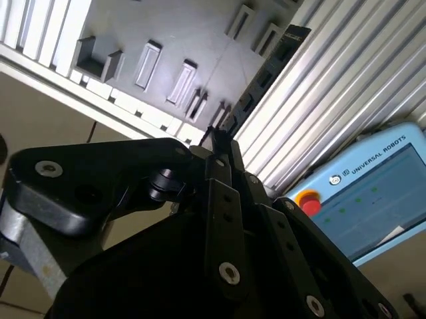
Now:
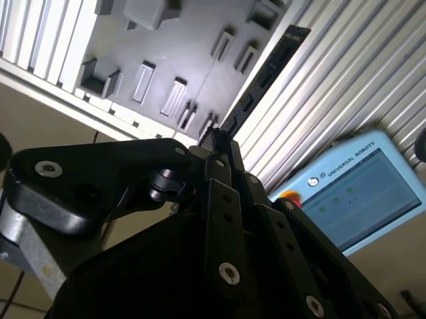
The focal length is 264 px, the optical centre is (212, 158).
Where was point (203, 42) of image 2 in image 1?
[216, 20]
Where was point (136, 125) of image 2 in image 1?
[139, 115]
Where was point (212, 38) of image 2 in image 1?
[226, 14]
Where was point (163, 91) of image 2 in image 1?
[170, 75]
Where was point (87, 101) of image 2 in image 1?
[84, 86]
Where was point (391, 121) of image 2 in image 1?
[422, 113]
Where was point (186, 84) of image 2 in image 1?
[196, 67]
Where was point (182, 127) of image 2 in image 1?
[190, 117]
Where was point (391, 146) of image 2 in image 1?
[422, 141]
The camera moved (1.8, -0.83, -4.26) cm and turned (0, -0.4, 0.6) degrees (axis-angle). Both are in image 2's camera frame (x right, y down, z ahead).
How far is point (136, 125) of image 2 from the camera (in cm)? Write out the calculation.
Match in image 1: (139, 115)
Lens distortion: small
Corrected for the turn = (139, 115) rotated by (0, 0.4, -0.6) degrees = (141, 116)
Parallax in y = 116 - 125 = -9 px, too small to triangulate
Estimated depth ≈ 41.2 cm
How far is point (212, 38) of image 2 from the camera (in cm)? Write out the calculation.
Match in image 1: (226, 14)
Lens distortion: small
Corrected for the turn = (226, 14) rotated by (0, 0.4, -0.6) degrees = (226, 14)
Parallax in y = 14 - 38 = -24 px
Pixels from centre = 14 - 158 = -144 px
Depth = (focal length * move down - pixels from centre * move ahead) / parallax = (264 * (-0.83) - (-144) * (-4.26)) / (-24) = (-219.12 - 613.44) / (-24) = -832.56 / (-24) = 34.7 cm
